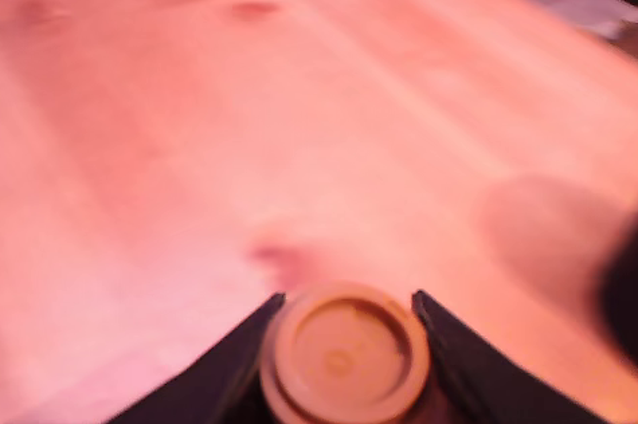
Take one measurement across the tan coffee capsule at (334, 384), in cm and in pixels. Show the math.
Physical size ≈ 2.7 cm
Edges: (272, 410), (428, 347)
Size in the image = √((428 - 272)² + (410 - 347)²) = 168 px
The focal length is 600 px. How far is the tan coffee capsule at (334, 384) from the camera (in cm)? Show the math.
Distance from the camera = focal length · physical size / size in the image = 600 · 2.7 / 168 = 9.6 cm
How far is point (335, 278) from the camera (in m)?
0.259
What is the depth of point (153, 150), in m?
0.303
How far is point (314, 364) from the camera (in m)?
0.098
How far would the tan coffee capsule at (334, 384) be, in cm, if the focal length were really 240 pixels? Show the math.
Distance from the camera = focal length · physical size / size in the image = 240 · 2.7 / 168 = 3.9 cm
